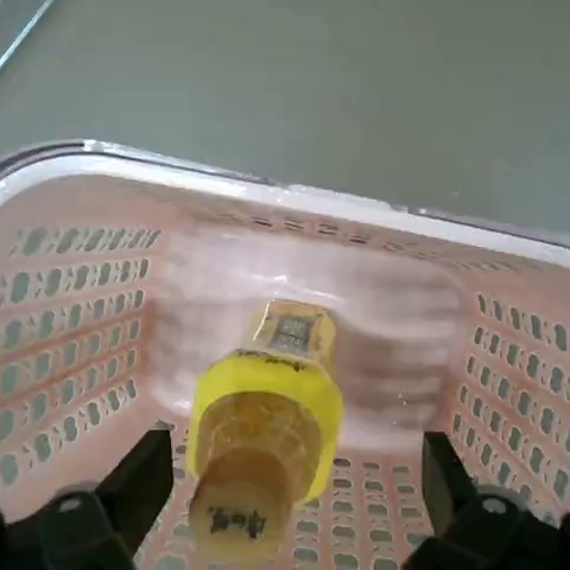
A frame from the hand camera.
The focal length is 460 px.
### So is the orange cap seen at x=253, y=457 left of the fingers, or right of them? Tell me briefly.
Confirmed: left.

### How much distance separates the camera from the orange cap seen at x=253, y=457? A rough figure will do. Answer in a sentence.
The orange cap seen at x=253, y=457 sits about 144 millimetres away.

